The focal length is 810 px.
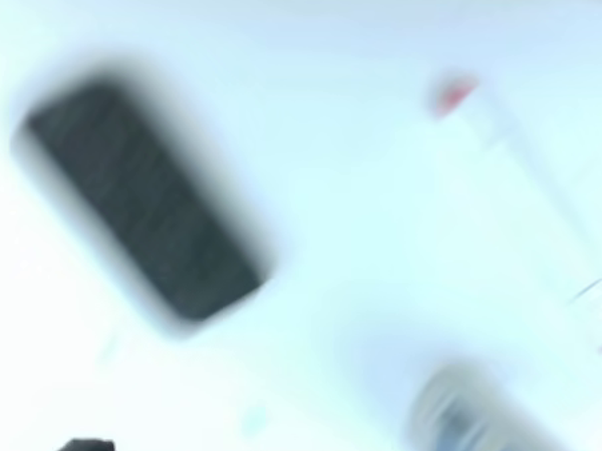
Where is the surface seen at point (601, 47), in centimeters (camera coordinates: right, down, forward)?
(13.4, -7.9, 35.8)

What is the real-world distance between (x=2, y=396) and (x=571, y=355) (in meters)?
0.257

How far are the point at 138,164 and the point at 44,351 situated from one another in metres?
0.082

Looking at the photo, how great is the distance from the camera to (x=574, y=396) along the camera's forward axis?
1.295ft

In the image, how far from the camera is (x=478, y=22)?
1.128ft

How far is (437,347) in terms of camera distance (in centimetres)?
36.8

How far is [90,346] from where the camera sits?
331 millimetres

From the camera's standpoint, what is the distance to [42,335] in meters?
0.326

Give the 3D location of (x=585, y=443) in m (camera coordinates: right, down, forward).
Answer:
(0.146, 0.112, 0.404)

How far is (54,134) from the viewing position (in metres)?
0.315

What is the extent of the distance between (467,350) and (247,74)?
0.161 metres

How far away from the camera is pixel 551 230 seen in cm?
36.8

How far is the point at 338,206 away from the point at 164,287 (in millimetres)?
79

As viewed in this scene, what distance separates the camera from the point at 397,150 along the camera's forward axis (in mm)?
344

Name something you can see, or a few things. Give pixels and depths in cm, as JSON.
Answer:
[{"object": "white pen", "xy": [533, 212], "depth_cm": 36.4}]
